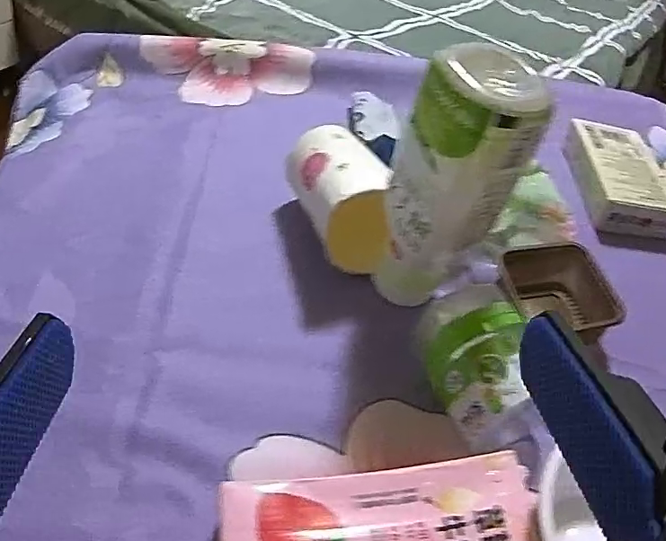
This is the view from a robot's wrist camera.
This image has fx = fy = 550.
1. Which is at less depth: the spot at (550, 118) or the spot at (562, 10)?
The spot at (550, 118) sits closer.
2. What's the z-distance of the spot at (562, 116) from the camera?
49.3 cm.
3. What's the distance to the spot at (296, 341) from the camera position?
About 29.8 cm from the camera.
